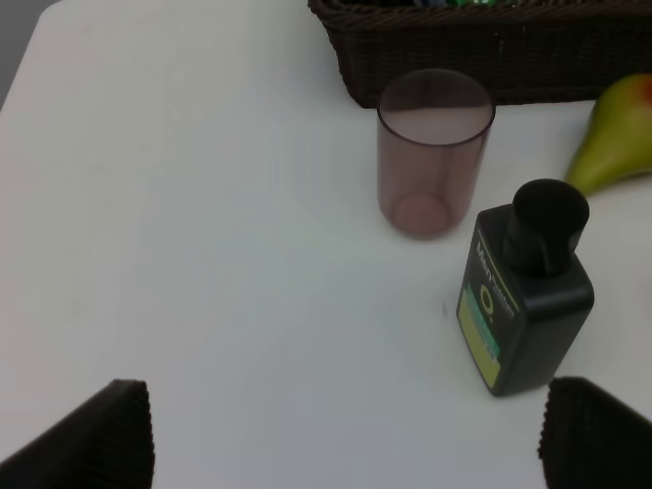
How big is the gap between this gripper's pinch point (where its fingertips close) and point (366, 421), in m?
0.230

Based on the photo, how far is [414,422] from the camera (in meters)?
0.344

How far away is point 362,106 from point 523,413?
0.849 ft

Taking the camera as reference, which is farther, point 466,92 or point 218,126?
point 218,126

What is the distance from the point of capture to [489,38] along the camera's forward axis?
0.416 m

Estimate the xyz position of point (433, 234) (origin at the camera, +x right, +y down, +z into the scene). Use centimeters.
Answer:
(6.7, -0.9, 40.5)

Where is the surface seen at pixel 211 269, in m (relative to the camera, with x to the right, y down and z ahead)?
(-0.078, 0.014, 0.401)

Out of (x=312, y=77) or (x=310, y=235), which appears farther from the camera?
(x=312, y=77)

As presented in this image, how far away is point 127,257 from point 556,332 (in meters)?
0.267

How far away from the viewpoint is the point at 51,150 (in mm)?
456

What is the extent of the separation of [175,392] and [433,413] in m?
0.146

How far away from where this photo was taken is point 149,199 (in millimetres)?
432

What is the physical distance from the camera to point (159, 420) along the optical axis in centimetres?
34.3

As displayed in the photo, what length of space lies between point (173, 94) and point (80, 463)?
439 millimetres

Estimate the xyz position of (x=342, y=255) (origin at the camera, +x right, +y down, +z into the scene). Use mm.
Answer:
(7, 5, 409)

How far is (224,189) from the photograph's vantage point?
17.28 inches

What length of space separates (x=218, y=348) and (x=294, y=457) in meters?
0.080

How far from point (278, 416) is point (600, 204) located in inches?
10.21

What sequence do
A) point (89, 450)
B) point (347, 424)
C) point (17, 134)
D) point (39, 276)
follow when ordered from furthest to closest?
1. point (17, 134)
2. point (39, 276)
3. point (347, 424)
4. point (89, 450)

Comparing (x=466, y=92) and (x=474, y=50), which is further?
(x=474, y=50)

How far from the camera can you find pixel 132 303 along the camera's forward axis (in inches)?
15.16

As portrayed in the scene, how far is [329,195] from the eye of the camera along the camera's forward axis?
0.438m

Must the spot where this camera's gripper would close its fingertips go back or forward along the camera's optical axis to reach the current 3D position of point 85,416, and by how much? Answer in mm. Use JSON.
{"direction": "back", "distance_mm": 22}

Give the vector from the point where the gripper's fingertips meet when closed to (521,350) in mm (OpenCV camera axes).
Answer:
(86, 18, 169)

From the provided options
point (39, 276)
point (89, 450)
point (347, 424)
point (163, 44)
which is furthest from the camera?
point (163, 44)

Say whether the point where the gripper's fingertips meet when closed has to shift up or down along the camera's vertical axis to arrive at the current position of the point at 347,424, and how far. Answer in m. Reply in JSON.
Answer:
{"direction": "down", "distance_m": 0.067}

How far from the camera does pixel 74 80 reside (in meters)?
0.499
